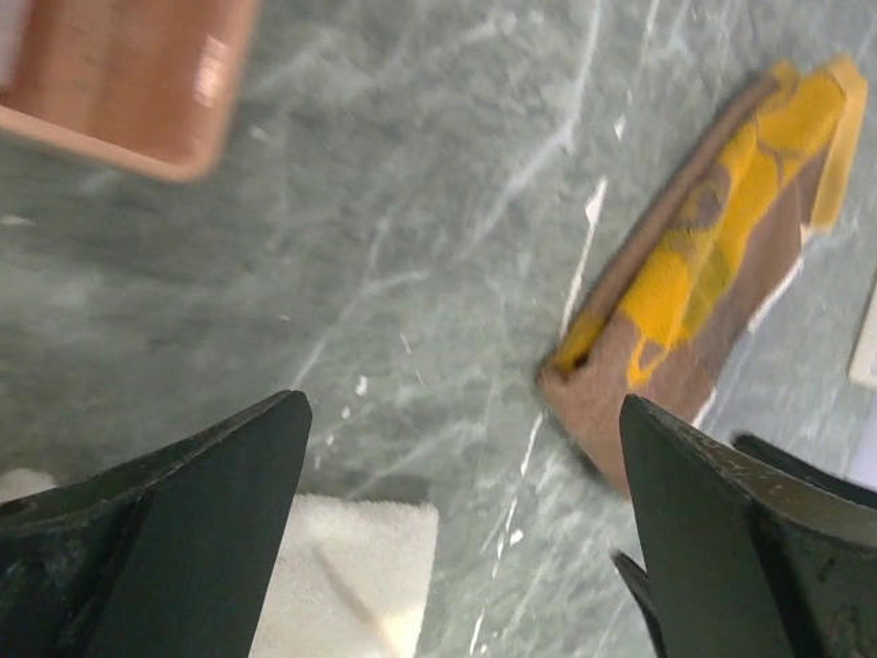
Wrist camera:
In the gripper's forward direction, the gap from the tips to the towel at <703, 266> measures 5.5 in.
Relative to the gripper, the towel at <703, 266> is on the right.
